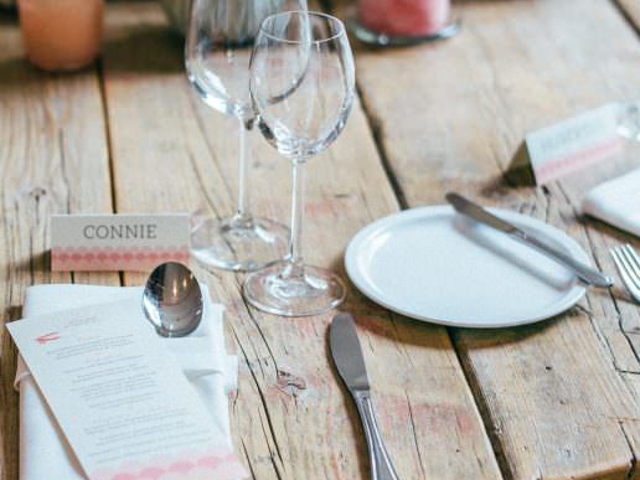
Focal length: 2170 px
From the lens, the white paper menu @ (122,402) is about 1.28 m away.
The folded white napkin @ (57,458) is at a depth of 1.24 m.
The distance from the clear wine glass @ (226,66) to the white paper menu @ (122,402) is 0.26 m.
